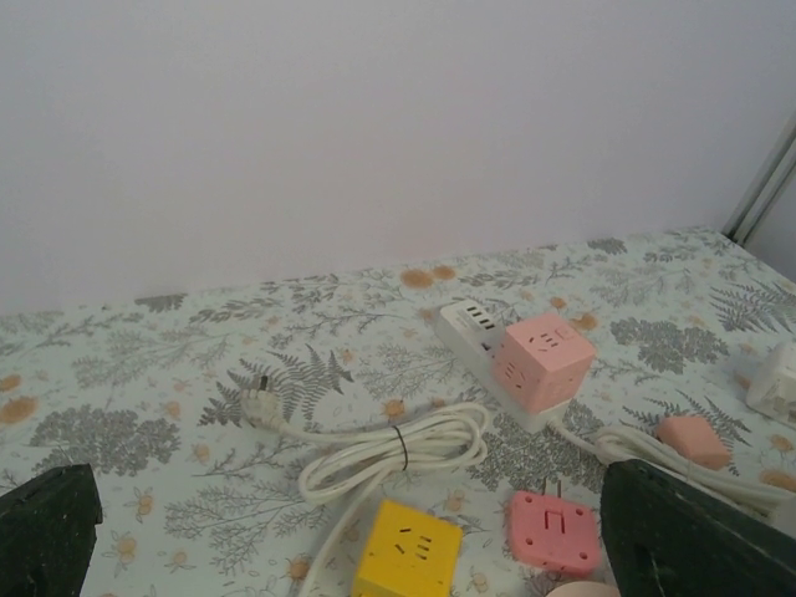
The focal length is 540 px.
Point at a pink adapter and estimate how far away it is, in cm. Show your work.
Position in the image: (544, 357)
Endpoints: (508, 327), (574, 393)
Size in pixels = √((574 - 508)² + (393 - 327)²) = 93 px
Real size ≈ 8.6 cm
Distance from the camera = focal length · real size / size in pixels = 540 · 8.6 / 93 = 49.9 cm
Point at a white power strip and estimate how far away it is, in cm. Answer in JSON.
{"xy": [470, 332], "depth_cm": 56.4}
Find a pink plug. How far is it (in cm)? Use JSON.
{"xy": [555, 544], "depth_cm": 40.7}
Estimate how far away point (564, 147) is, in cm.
64.9
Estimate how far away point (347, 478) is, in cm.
42.6
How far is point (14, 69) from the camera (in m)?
0.44
